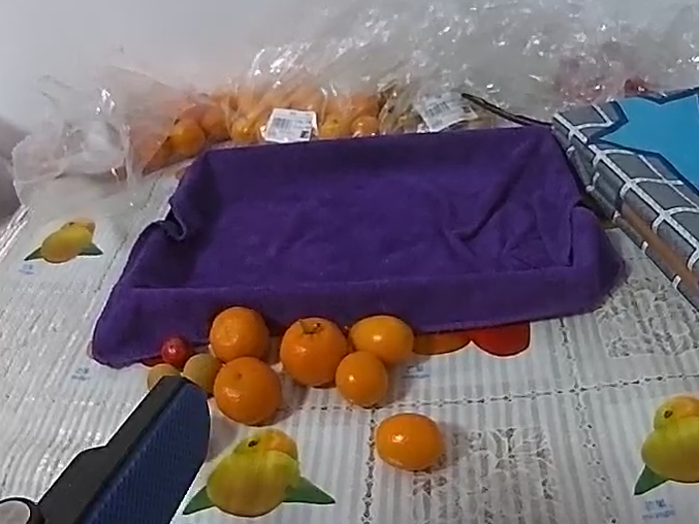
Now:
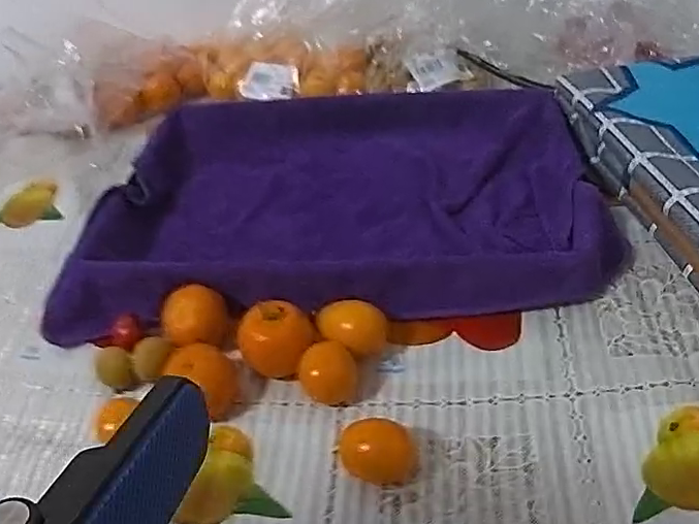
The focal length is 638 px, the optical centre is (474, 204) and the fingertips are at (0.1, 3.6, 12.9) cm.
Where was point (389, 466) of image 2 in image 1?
[420, 455]
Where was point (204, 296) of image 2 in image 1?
[247, 316]
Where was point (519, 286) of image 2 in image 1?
[527, 299]
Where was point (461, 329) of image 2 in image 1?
[476, 339]
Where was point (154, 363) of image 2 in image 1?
[204, 377]
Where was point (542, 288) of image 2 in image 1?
[548, 300]
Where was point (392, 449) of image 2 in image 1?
[422, 439]
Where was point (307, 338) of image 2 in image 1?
[342, 350]
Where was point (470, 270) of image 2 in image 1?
[483, 287]
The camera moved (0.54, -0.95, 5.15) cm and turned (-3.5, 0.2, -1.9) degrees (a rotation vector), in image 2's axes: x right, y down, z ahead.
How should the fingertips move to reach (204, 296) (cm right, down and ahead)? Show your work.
Same point in image 1: (247, 316)
Lens distortion: too large to triangulate
Estimated depth ≈ 34.4 cm
Right of the camera ≈ -15.7 cm
Down from the camera ≈ 5.4 cm
Offset = (right, down, depth) - fingertips = (-15.7, 5.4, 34.4) - (0.1, 3.6, 12.9) = (-15.8, 1.8, 21.5) cm
Between the fingers? no
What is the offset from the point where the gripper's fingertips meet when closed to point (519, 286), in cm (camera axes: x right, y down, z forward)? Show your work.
Same point in image 1: (527, 299)
Lens distortion: small
Corrected for the turn = (527, 299) rotated by (3.5, -0.2, 1.9) degrees = (522, 261)
Shift in y = 261 - 286 = -25 px
Pixels from centre = 261 - 204 = 57 px
Depth = (focal length · move down - pixels from centre · move ahead) / shift = (638 · (-0.95) - 57 · 5.15) / (-25) = (-606.1 - 293.55) / (-25) = -899.65 / (-25) = 36.0 cm
Right of the camera = (x - centre x) · depth / focal length = (519 - 474) · 36.0 / 638 = 2.5 cm
Down from the camera = (y - centre y) · depth / focal length = (286 - 204) · 36.0 / 638 = 4.6 cm
Offset = (right, down, depth) - fingertips = (2.5, 4.6, 36.0) - (0.1, 3.6, 12.9) = (2.4, 1.0, 23.1) cm
Between the fingers? no
